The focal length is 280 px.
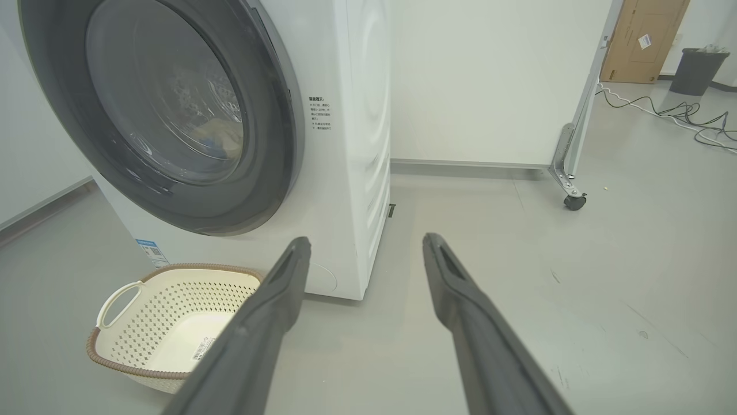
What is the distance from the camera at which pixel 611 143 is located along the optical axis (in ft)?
4.334

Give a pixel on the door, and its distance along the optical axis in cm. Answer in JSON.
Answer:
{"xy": [270, 132], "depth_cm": 40.3}

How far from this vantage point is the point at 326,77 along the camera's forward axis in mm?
380

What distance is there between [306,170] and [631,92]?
257.9 cm

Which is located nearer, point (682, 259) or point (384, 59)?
point (384, 59)

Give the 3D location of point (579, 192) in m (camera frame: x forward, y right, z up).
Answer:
(0.910, 0.685, 0.047)

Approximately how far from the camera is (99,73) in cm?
47.0

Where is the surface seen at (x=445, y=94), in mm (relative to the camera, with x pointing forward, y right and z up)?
(959, 264, 380)

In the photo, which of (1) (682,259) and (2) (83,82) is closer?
(2) (83,82)

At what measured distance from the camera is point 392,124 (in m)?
1.046

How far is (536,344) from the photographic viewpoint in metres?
0.570

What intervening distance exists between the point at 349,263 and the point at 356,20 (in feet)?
1.384

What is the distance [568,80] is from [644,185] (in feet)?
1.718

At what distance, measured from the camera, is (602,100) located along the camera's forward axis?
6.134 feet

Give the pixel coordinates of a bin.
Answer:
[697,68]

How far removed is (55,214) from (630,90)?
133.93 inches

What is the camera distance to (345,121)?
414 mm

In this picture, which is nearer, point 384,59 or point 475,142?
point 384,59

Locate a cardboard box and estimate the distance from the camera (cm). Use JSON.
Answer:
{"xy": [641, 41], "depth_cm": 193.4}

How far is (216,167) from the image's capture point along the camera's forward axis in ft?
1.831
